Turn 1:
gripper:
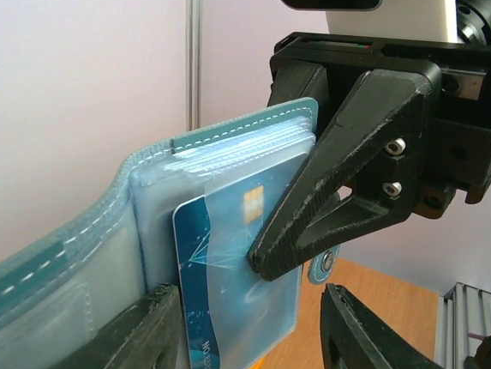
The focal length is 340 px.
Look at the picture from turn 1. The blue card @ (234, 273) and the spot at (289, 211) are 1.0 inches apart.
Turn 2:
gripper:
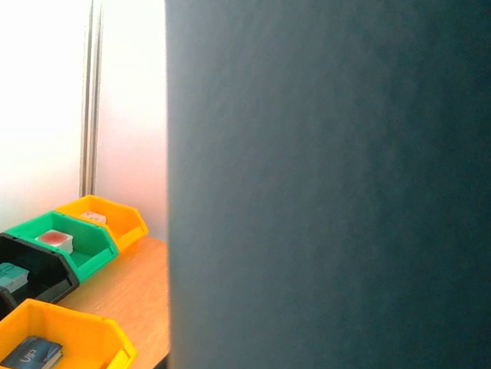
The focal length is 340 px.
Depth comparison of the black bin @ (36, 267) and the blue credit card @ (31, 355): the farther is the black bin.
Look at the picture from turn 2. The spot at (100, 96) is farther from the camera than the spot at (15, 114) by 6.9 inches.
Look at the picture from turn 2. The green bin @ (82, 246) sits 29.3 inches from the camera.
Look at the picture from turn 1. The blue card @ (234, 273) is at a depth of 3.9 inches.
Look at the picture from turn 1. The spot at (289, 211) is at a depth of 4.0 inches.
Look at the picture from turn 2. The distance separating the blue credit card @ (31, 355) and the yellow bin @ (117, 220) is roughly 15.7 inches.
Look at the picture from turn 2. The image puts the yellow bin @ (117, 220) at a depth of 33.3 inches.
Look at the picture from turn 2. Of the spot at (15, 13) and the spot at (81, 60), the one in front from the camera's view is the spot at (15, 13).
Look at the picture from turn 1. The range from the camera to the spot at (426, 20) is 4.6 inches.
